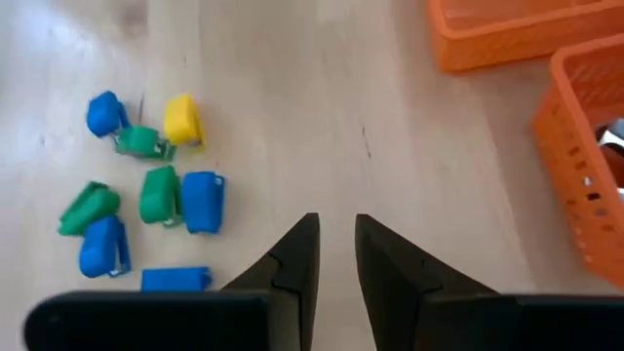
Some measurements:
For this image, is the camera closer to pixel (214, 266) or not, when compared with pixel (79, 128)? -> Yes
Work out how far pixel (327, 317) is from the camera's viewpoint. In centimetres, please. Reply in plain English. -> It's roughly 18.2 centimetres from the lens.
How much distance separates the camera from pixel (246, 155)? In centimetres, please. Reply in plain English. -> Roughly 21.6 centimetres from the viewpoint.
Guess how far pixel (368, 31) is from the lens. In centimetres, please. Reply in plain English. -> 22.1 centimetres.
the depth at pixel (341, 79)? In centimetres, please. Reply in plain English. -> Roughly 21.6 centimetres.
